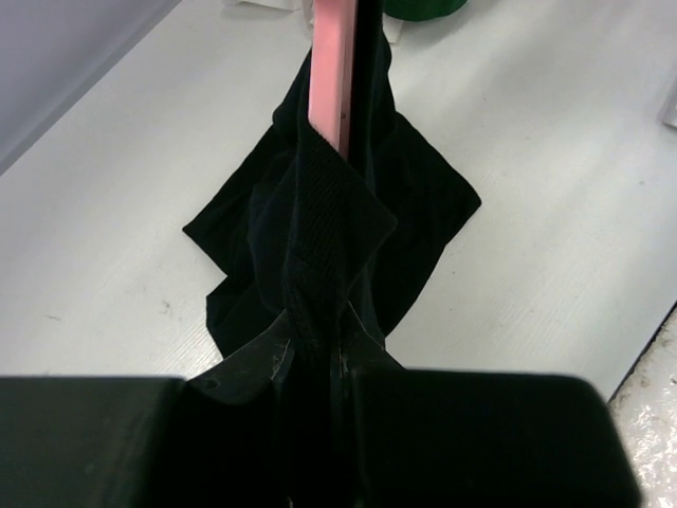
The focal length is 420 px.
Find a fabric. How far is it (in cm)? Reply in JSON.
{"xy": [311, 232], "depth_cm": 10.3}
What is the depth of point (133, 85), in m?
0.531
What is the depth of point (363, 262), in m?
0.112
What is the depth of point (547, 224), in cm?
44.7
